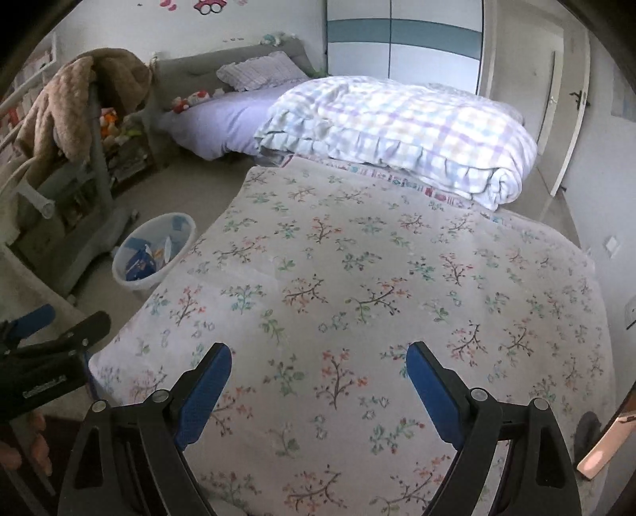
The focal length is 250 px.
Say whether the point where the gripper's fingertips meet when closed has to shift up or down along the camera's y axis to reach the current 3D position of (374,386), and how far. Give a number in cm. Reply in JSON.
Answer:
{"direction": "down", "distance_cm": 6.7}

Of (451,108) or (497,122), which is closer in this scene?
(497,122)

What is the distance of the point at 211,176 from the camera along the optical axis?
118.5 cm

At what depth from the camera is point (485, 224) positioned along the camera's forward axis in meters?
0.366

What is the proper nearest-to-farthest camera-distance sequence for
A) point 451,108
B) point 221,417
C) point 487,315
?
point 221,417 < point 487,315 < point 451,108

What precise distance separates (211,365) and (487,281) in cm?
34.7

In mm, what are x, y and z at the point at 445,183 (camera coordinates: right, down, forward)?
(233, -179, 390)

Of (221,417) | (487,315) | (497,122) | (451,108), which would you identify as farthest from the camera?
(451,108)

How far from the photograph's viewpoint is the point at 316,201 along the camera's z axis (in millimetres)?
404

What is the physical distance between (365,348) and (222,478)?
0.640 feet

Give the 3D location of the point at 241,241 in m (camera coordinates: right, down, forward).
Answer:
(-0.117, -0.057, 0.349)

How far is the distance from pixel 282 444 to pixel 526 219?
23.67 inches

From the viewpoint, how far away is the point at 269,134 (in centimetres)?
57.9

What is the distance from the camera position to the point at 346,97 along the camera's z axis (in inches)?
19.48

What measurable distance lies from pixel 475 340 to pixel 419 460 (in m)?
0.149

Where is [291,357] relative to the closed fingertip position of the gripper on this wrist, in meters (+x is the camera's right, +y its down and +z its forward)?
(-0.029, 0.043, 0.108)

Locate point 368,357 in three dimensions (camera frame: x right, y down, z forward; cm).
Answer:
(4.9, 7.9, 23.6)

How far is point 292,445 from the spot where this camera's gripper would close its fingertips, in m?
0.124

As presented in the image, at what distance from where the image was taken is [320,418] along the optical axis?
0.647ft

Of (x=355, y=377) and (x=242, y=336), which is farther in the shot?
(x=242, y=336)

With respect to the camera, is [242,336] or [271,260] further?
[271,260]

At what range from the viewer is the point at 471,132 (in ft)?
1.063

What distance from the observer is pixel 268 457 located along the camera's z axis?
6.74 inches

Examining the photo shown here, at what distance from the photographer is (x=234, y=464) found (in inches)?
6.46

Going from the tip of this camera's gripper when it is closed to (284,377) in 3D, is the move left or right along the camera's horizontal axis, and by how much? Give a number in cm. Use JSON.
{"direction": "left", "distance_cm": 3.6}

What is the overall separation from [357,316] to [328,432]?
128 mm

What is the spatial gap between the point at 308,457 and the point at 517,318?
0.305m
